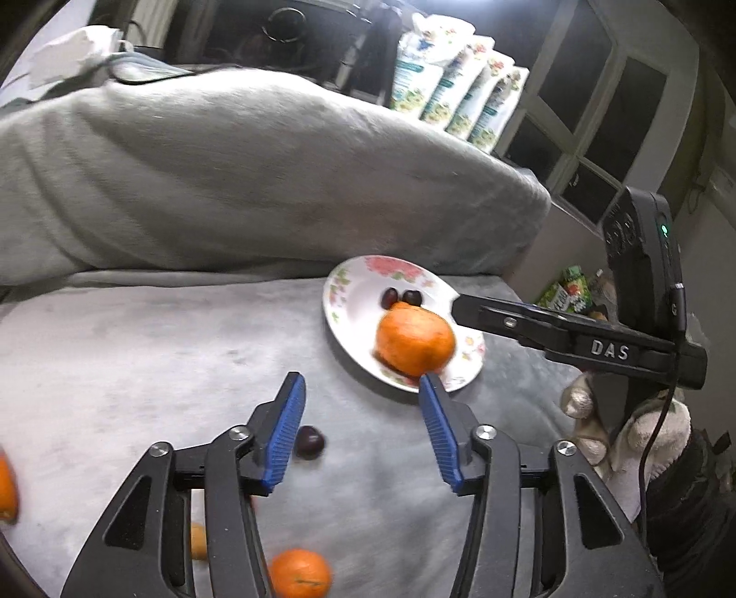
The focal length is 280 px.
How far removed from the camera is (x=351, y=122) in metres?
0.20

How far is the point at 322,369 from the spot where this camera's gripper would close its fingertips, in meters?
0.12

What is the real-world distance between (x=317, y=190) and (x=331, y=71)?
0.18m

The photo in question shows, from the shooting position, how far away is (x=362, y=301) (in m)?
0.30

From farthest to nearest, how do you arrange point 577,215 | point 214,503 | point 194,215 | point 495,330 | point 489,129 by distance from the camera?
1. point 577,215
2. point 489,129
3. point 194,215
4. point 495,330
5. point 214,503

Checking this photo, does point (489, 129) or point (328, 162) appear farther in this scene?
point (489, 129)

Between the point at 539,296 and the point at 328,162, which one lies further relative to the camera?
the point at 539,296

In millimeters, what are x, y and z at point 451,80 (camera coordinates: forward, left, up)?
(360, -156, 394)

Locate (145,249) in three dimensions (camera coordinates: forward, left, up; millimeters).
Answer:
(204, 203, 53)

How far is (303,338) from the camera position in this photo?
0.838 feet

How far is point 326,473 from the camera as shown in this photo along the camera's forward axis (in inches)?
6.95

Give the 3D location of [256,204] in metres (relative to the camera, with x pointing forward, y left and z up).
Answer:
(0.218, 0.090, 0.086)

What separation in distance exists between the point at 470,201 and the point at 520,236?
6.63 inches

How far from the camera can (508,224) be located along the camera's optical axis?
1.304ft

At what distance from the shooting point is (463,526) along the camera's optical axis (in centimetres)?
16.4

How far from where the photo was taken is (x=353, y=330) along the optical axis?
10.46 inches

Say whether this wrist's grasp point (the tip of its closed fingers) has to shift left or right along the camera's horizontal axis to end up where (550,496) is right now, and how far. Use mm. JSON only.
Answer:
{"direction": "right", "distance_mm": 47}

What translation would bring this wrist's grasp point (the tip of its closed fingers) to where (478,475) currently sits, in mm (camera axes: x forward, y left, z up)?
(-72, -30, -9)

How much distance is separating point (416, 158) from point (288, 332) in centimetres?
21.3

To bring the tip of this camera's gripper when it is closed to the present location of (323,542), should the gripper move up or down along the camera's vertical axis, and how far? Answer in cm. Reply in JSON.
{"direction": "down", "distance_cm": 12.2}

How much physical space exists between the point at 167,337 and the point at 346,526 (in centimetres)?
20.6

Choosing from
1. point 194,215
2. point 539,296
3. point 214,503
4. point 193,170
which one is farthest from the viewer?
point 539,296

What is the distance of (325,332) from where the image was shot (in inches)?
10.59

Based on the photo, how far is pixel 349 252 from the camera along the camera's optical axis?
31.2cm

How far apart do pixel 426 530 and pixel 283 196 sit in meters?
0.29

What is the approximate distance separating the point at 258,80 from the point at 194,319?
0.21 m

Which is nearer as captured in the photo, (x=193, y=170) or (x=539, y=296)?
(x=193, y=170)
